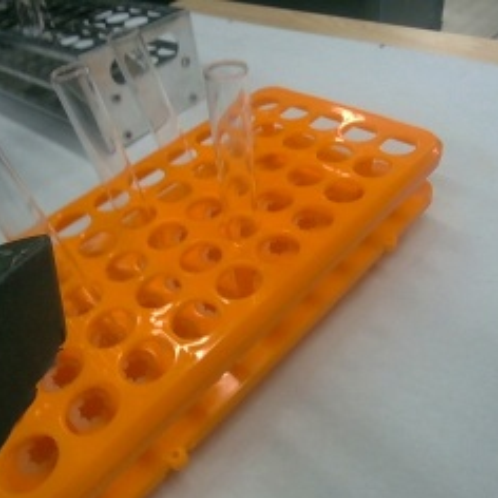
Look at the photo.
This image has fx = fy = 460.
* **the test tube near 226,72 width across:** 0.5 inches
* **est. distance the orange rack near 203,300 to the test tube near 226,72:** 3.2 inches
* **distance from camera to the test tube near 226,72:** 6.0 inches
